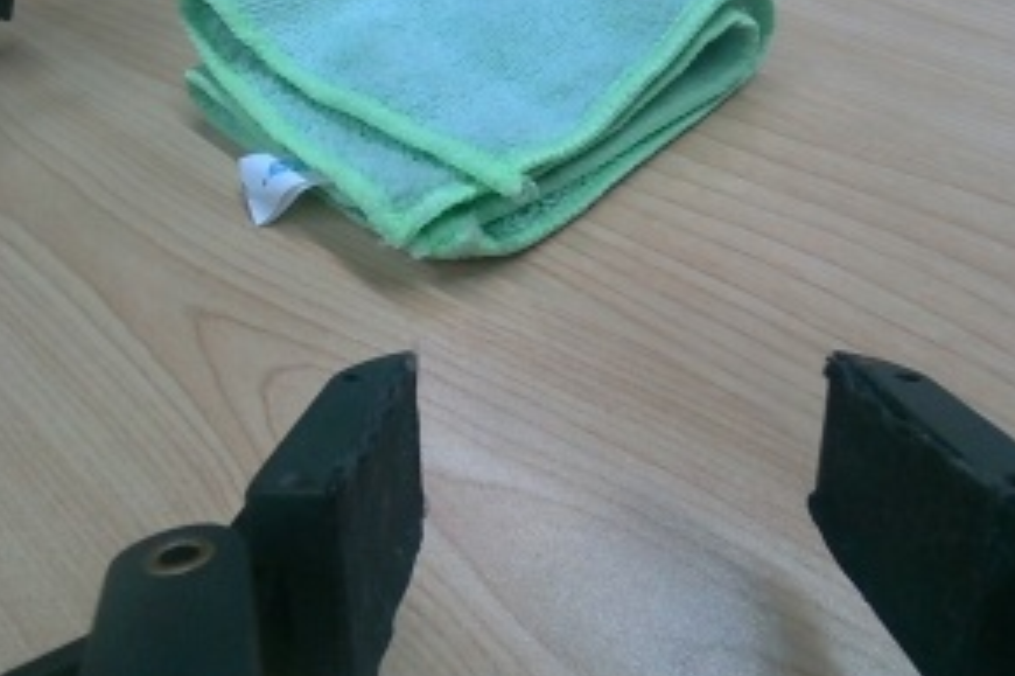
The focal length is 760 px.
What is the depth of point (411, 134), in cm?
17.7
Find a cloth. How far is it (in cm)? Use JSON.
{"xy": [481, 64], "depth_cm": 20.2}
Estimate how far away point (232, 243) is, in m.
0.189
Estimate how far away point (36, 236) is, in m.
0.197
